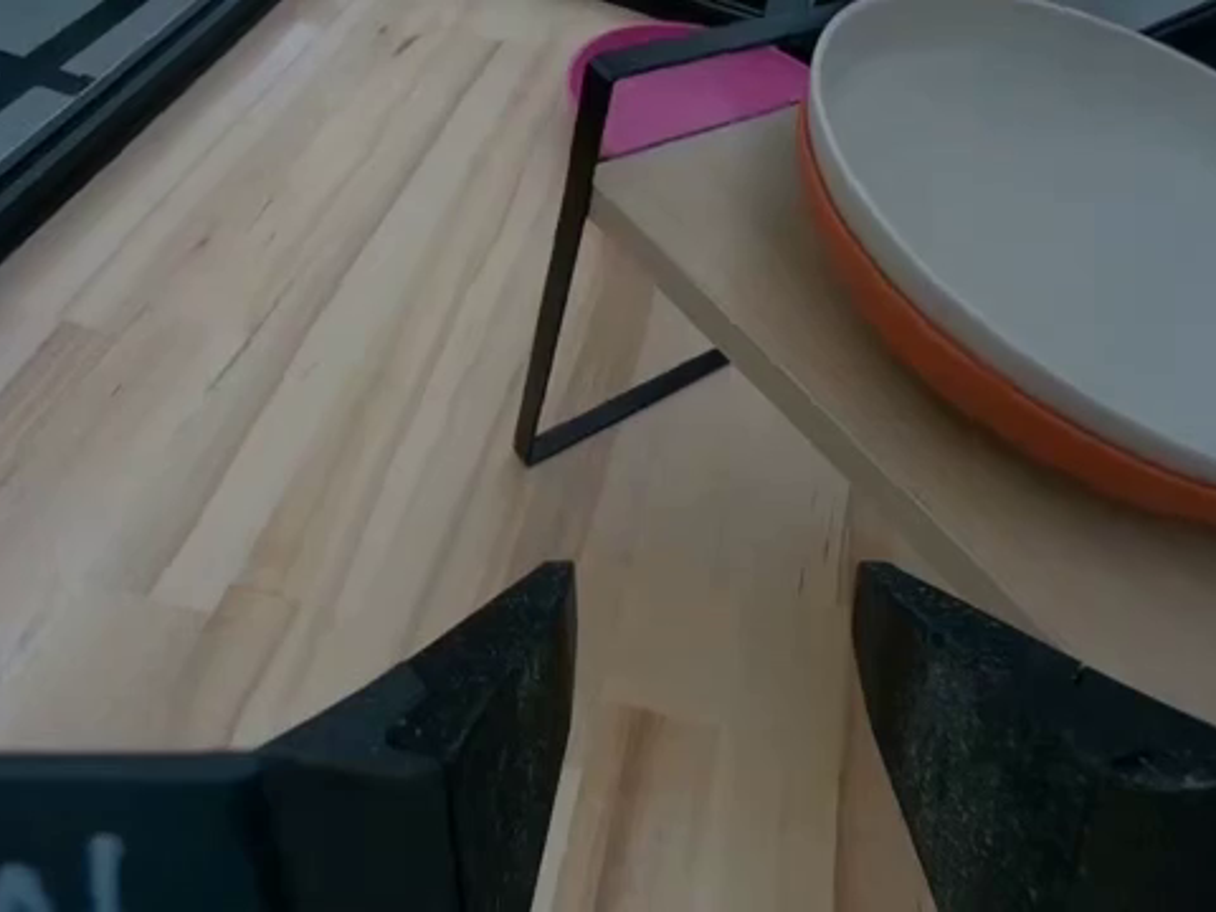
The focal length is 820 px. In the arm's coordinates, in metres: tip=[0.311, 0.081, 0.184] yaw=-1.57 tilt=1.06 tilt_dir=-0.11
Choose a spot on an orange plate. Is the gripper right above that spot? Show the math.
Orange plate: pixel (979, 381)
Where the gripper would land: below the picture
Offset right in the picture ≈ 0.065 m
Offset up in the picture ≈ 0.074 m
Picture right, in the arm's axes = (cos(yaw), sin(yaw)) = (cos(-1.57), sin(-1.57)) = (0.001, -1.000)
Picture up, in the arm's axes = (-sin(yaw), cos(yaw)) = (1.000, 0.001)
Move = offset right × picture right + offset up × picture up = 0.065 × (0.001, -1.000) + 0.074 × (1.000, 0.001) = (0.074, -0.065) m
Target = tip + move = (0.311, 0.081) + (0.074, -0.065) = (0.385, 0.016) m
Length of the move = √(0.074² + (-0.065)²) = 0.098 m
Lined up (within 0.02 m)? 0.098 ≥ 0.02, so no
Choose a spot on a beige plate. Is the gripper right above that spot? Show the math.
Beige plate: pixel (1105, 231)
Where the gripper would land: below the picture
Offset right in the picture ≈ 0.131 m
Offset up in the picture ≈ 0.155 m
Picture right, in the arm's axes = (cos(yaw), sin(yaw)) = (cos(-1.57), sin(-1.57)) = (0.001, -1.000)
Picture up, in the arm's axes = (-sin(yaw), cos(yaw)) = (1.000, 0.001)
Move = offset right × picture right + offset up × picture up = 0.131 × (0.001, -1.000) + 0.155 × (1.000, 0.001) = (0.155, -0.131) m
Target = tip + move = (0.311, 0.081) + (0.155, -0.131) = (0.466, -0.050) m
Length of the move = √(0.155² + (-0.131)²) = 0.203 m
Lined up (within 0.02 m)? 0.203 ≥ 0.02, so no
